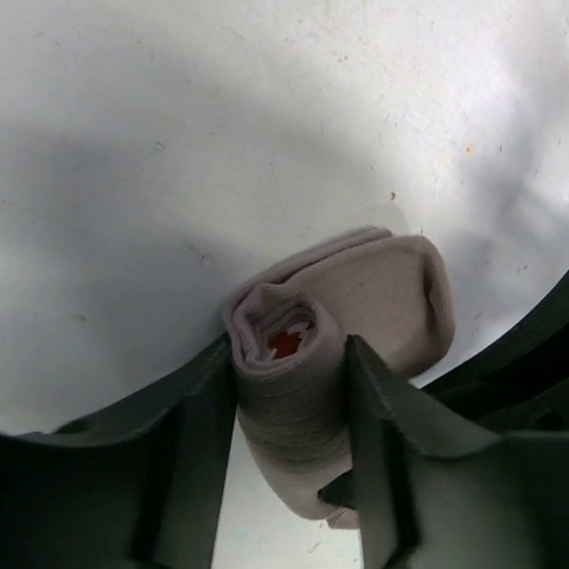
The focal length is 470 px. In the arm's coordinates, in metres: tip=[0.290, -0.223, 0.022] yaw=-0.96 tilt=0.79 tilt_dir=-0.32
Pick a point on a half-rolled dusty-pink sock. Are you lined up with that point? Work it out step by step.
Half-rolled dusty-pink sock: pixel (376, 285)
Where the gripper would land, going straight down: (291, 342)
Error right in the picture ≈ 0.040 m
Error up in the picture ≈ 0.009 m
Picture right, in the arm's axes = (cos(yaw), sin(yaw)) = (cos(-0.96), sin(-0.96)) = (0.574, -0.819)
Picture up, in the arm's axes = (-sin(yaw), cos(yaw)) = (0.819, 0.574)
Move = error right × picture right + error up × picture up = 0.040 × (0.574, -0.819) + 0.009 × (0.819, 0.574) = (0.030, -0.028) m
New position = tip + move = (0.290, -0.223) + (0.030, -0.028) = (0.320, -0.251) m
Length of the move = √(0.030² + (-0.028)²) = 0.041 m
Lined up (within 0.02 m)? 0.041 ≥ 0.02, so no
